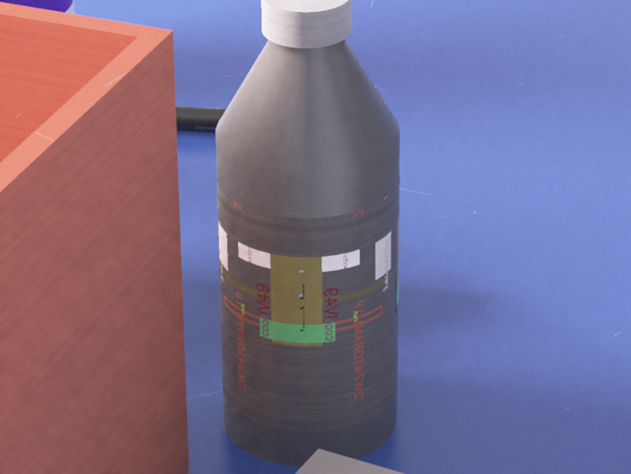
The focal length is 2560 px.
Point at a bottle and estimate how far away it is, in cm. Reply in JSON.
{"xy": [308, 244], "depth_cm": 86.1}
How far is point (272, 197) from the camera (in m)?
0.855
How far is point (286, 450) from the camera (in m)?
0.903
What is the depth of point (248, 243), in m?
0.870
